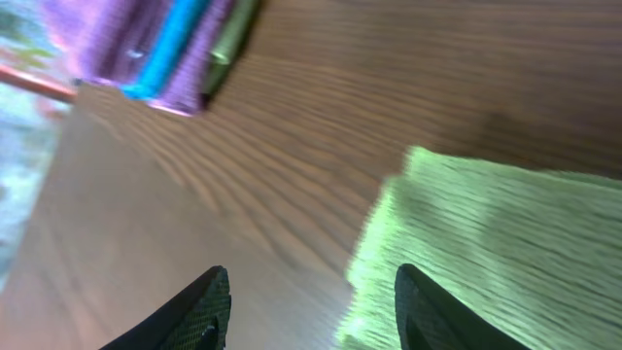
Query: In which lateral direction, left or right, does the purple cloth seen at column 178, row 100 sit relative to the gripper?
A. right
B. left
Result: B. left
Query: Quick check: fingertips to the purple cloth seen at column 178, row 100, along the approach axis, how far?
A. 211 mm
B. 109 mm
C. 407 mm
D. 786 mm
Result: A. 211 mm
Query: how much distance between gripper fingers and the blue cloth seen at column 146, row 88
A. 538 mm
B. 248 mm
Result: B. 248 mm
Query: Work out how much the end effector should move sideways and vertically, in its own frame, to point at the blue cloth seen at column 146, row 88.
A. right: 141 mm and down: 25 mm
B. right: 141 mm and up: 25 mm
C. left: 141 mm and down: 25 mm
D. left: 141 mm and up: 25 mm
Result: D. left: 141 mm and up: 25 mm
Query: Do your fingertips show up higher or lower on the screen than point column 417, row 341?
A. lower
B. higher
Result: B. higher
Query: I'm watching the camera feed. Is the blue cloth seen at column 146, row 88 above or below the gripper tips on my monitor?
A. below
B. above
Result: B. above
